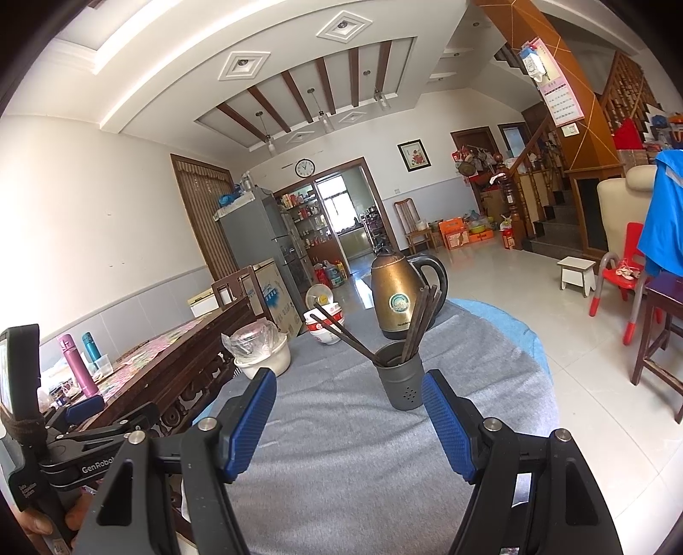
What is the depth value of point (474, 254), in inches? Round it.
129 inches

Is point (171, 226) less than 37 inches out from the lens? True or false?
false

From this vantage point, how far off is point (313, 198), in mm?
4680 millimeters

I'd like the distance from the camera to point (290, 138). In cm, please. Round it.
372 centimeters

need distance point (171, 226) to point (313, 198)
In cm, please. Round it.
308 centimeters

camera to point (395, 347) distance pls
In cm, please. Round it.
46 centimeters

